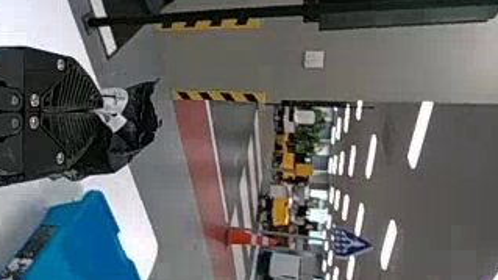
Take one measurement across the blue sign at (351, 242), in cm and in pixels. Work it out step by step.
True size ≈ 41.9 cm
Edges: (333, 242), (367, 242)
Size in pixels = 367 - 333 = 34 px
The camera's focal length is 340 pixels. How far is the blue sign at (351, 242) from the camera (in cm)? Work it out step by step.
Distance = focal length × true size / size in pixels = 340 × 41.9 / 34 = 419.0 cm
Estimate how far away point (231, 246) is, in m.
5.39
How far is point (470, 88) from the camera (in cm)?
221.1
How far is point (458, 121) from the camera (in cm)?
360.0
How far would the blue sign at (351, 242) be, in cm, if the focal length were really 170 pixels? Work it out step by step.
Distance = focal length × true size / size in pixels = 170 × 41.9 / 34 = 209.5 cm
